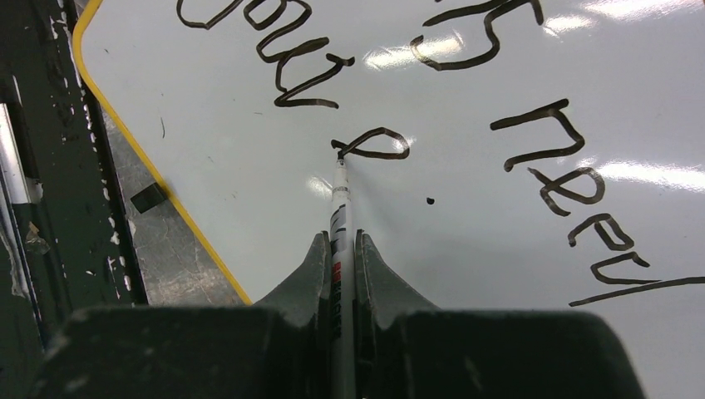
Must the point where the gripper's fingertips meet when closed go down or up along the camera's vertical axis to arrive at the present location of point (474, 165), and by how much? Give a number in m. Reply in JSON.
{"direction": "up", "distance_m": 0.033}

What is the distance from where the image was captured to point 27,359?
0.805 feet

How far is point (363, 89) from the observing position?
6.84 inches

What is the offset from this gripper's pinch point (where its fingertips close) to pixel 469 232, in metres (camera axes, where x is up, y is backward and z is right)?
(0.001, -0.031, 0.061)

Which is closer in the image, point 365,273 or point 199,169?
point 365,273

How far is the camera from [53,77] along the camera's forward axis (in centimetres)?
25.1

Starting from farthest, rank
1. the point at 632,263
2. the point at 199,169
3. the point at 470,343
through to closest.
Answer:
1. the point at 199,169
2. the point at 632,263
3. the point at 470,343

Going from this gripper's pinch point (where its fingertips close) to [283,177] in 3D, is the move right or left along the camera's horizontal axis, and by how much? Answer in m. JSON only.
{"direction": "left", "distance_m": 0.037}

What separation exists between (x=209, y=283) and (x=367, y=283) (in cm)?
21.9

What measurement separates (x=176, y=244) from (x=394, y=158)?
0.604 feet

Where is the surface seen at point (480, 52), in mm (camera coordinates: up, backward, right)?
(62, -151, 54)

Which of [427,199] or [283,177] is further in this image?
[283,177]

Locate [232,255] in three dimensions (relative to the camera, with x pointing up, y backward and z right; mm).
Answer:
(-37, -245, -81)

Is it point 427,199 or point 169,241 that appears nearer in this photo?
point 427,199

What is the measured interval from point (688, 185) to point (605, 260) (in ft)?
0.142

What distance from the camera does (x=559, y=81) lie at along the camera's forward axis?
145 mm

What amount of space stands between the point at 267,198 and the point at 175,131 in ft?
0.240

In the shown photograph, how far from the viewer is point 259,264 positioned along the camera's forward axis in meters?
0.239

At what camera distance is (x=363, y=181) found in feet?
0.628

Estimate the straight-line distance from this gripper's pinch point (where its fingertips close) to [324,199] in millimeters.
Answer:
59

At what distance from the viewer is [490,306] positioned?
0.191 m

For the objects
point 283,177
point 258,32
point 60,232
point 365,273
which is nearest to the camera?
point 365,273

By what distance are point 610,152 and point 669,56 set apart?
3.8 cm

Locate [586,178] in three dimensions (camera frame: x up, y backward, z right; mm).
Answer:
(10, -154, 102)

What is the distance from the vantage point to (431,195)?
181 millimetres

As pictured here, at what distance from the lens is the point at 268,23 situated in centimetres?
17.8

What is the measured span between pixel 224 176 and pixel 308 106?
75 mm
